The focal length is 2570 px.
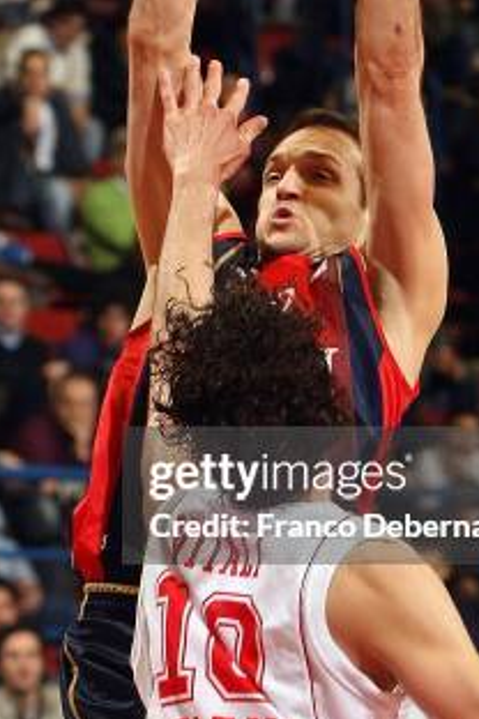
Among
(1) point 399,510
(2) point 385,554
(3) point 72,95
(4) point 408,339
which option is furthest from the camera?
(3) point 72,95

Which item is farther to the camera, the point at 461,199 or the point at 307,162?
the point at 461,199

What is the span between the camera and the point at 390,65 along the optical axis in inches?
184

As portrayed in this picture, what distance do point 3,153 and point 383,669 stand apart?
7864 mm

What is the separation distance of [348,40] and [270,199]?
811 cm

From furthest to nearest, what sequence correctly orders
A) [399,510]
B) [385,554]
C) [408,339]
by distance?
[399,510], [408,339], [385,554]

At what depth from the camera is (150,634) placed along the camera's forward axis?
3.66 m

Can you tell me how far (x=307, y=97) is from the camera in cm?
1192

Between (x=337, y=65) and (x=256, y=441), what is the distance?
896cm

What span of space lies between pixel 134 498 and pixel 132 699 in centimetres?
35

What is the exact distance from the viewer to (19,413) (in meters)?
10.1

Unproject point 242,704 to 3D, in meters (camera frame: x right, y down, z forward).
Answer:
(0.00, 0.47, 3.56)

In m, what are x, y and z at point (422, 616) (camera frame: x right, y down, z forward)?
(0.24, 0.34, 3.39)

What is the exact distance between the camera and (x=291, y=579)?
11.5 feet

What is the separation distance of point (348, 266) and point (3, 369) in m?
5.63

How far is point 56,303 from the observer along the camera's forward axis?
11059 millimetres

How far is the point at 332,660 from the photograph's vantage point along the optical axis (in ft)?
11.5

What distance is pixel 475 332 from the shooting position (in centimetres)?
1223

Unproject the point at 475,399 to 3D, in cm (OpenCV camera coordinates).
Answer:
(105, 18, 1148)

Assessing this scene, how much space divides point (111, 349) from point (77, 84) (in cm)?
163

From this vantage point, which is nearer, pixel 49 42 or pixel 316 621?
pixel 316 621

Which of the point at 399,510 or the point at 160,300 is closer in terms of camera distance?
the point at 160,300

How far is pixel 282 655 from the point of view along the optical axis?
3.54 meters
